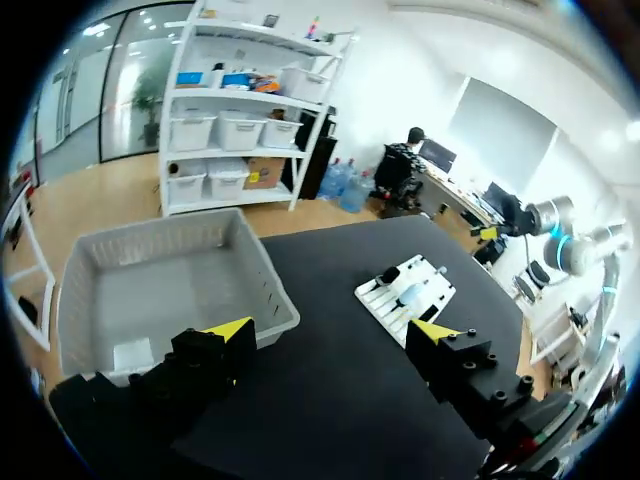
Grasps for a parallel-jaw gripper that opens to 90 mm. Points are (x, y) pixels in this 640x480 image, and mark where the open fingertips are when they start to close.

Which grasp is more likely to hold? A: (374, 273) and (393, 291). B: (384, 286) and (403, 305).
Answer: A

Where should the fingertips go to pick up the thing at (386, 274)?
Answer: [[374, 275], [389, 291]]

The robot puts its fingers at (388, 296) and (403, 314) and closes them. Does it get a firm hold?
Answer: No

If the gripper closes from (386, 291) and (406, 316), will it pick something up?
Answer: No

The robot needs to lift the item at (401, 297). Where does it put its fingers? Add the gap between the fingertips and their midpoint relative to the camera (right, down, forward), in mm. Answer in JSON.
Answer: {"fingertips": [[399, 290], [413, 306]], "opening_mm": 45, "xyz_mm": [150, 106, 386]}

